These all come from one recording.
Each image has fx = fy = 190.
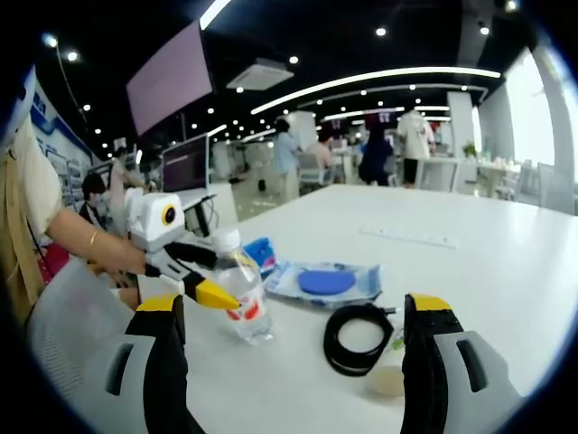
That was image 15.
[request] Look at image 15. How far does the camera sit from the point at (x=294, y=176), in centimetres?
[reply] 326.1 cm
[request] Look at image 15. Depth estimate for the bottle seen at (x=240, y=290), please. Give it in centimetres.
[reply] 19.2 cm
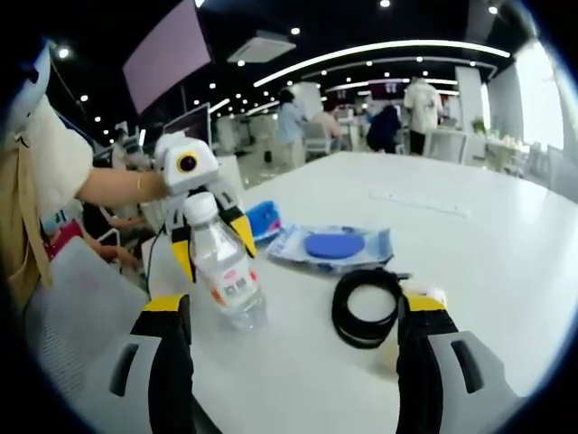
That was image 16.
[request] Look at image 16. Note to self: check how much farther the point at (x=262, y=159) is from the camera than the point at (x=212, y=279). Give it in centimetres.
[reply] 473.2 cm
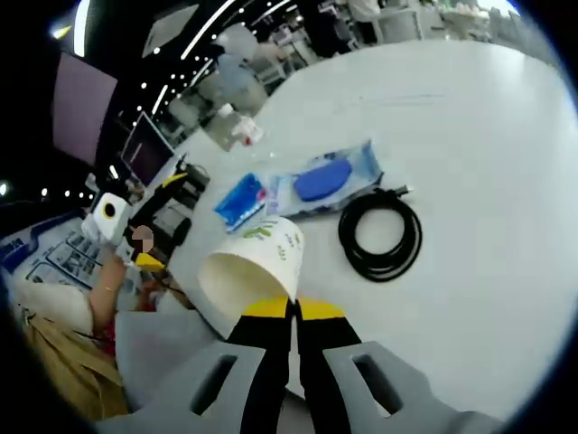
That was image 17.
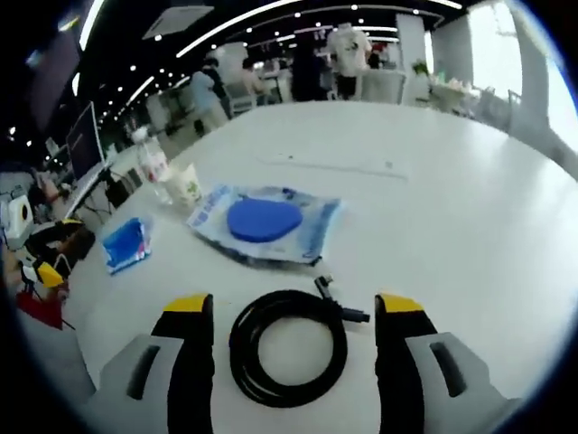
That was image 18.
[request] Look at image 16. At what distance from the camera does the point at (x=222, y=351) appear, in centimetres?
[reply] 18.1 cm
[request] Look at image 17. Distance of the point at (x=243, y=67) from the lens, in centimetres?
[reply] 223.8 cm
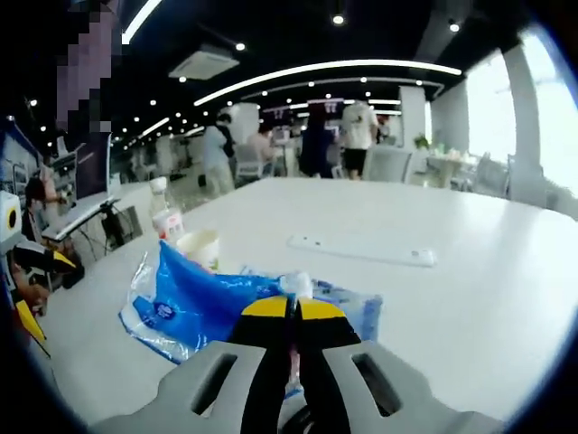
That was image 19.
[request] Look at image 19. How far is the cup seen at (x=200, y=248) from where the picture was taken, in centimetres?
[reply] 23.9 cm
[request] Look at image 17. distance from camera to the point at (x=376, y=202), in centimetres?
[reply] 23.6 cm
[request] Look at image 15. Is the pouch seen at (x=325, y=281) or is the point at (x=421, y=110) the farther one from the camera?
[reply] the point at (x=421, y=110)
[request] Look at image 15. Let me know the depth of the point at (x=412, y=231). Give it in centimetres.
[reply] 47.8 cm
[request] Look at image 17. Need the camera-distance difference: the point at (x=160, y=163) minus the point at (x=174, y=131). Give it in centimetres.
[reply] -336.8 cm
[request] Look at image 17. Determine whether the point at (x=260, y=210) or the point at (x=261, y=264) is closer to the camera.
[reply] the point at (x=261, y=264)
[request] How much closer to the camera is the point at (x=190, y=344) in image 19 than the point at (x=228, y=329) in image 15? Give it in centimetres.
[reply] 17.0 cm
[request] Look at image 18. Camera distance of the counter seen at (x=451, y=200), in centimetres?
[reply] 22.1 cm
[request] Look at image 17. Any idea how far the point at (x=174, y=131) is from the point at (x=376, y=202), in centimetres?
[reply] 534.2 cm
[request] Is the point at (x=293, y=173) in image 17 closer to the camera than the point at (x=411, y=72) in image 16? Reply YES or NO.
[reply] YES
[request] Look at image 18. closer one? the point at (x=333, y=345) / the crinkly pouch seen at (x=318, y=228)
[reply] the point at (x=333, y=345)
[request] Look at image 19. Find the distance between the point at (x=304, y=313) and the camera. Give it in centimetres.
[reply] 8.6 cm
